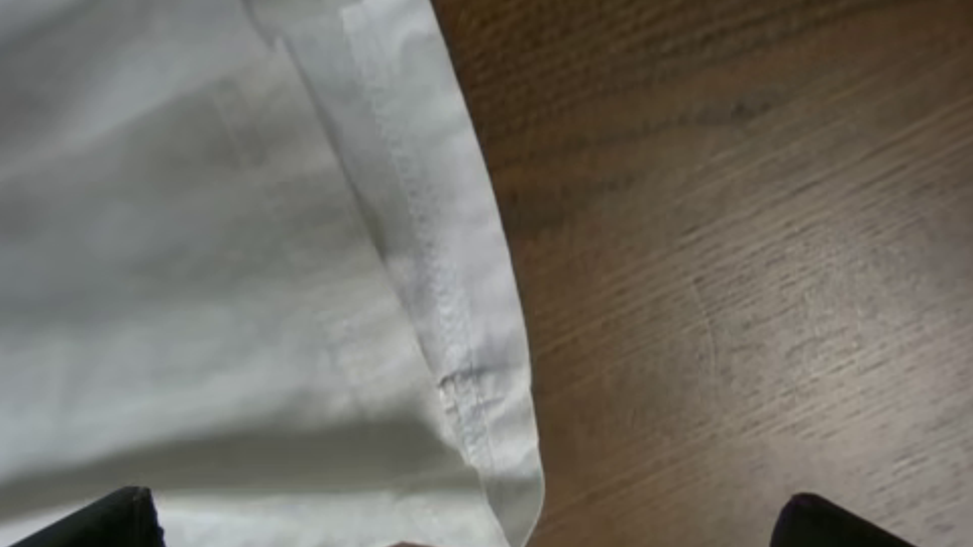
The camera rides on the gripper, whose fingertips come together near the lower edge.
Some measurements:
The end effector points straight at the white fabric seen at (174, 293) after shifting 7.0 cm left and 0.4 cm up.
